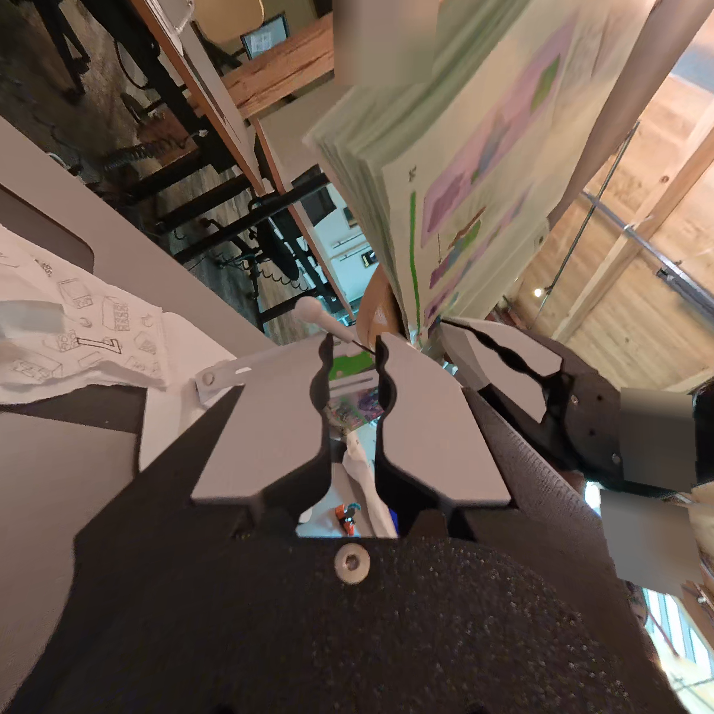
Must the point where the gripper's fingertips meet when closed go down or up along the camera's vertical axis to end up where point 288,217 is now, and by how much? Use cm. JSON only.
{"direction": "up", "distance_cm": 79.0}

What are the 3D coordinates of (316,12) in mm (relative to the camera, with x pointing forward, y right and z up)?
(3382, -456, 3890)

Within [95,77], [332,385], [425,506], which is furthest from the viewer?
[95,77]

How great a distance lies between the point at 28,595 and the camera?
112mm

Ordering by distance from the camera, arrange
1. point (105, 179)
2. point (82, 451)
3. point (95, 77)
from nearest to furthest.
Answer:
point (82, 451), point (105, 179), point (95, 77)

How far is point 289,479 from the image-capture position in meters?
0.066

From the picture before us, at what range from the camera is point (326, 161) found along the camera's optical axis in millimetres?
79

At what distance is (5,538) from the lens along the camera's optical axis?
113 mm

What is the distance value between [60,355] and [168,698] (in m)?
0.181

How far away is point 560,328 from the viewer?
4103mm

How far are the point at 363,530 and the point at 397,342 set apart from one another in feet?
1.580

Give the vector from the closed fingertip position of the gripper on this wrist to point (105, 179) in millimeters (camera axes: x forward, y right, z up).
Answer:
(1235, -1155, 808)

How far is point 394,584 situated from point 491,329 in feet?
0.664

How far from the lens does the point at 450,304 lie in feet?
0.692

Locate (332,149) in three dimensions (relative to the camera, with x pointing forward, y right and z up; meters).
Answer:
(0.074, -0.006, 0.051)

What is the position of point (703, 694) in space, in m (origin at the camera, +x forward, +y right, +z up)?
(3.669, 4.243, -4.138)

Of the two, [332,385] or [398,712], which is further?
[332,385]

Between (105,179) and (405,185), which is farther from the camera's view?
(105,179)

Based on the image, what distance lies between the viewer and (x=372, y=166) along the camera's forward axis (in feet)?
0.230

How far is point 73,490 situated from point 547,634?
0.620 ft

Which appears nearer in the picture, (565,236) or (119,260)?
(119,260)

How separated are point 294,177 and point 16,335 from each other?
2.882m

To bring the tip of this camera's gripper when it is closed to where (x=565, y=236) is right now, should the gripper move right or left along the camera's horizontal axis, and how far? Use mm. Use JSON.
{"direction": "right", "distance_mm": 2570}

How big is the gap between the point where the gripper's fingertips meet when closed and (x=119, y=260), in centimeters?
21.9

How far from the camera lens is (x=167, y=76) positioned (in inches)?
41.11

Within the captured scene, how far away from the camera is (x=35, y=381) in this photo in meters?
0.139

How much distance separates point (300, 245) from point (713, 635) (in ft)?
20.703
